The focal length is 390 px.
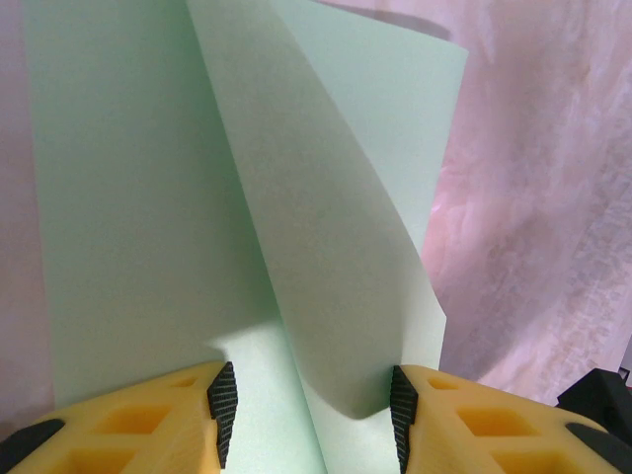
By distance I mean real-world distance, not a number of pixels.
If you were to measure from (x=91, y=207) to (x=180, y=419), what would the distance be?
0.127ft

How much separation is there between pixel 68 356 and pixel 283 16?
0.076m

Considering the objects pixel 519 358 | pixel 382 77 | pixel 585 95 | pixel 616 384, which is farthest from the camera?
pixel 519 358

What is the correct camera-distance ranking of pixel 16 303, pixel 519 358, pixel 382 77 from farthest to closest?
pixel 519 358 → pixel 382 77 → pixel 16 303

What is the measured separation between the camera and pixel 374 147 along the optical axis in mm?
103

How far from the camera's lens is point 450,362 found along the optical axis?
0.564ft

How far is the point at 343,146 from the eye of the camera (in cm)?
8.1

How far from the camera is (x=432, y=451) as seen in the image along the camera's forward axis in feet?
0.224

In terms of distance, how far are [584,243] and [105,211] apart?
0.277 m

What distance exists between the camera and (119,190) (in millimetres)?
67

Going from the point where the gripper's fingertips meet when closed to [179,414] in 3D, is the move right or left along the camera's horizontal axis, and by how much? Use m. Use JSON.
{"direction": "left", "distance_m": 0.023}

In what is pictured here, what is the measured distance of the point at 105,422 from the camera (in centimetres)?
6.6

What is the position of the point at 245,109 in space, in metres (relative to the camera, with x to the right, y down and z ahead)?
(-0.011, -0.024, 0.070)

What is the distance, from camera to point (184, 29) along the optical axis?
66 mm

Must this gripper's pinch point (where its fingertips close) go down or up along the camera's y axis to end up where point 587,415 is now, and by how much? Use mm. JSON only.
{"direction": "down", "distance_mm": 28}

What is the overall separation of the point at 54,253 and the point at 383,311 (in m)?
0.067

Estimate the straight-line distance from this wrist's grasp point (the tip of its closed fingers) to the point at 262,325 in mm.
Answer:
18

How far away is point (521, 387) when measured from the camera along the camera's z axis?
252 mm

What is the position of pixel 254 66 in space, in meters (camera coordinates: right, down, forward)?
(-0.010, -0.031, 0.069)

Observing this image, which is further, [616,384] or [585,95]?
[585,95]

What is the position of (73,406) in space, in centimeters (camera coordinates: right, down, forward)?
(-4.2, 3.0, 6.9)

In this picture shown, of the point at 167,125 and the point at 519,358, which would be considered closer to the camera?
the point at 167,125

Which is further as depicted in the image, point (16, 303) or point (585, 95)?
point (585, 95)

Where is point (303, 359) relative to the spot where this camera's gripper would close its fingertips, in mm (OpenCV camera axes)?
(-2, -7, -4)

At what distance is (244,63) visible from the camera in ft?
0.223

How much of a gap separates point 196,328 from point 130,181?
0.114ft

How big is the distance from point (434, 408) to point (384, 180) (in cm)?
6.1
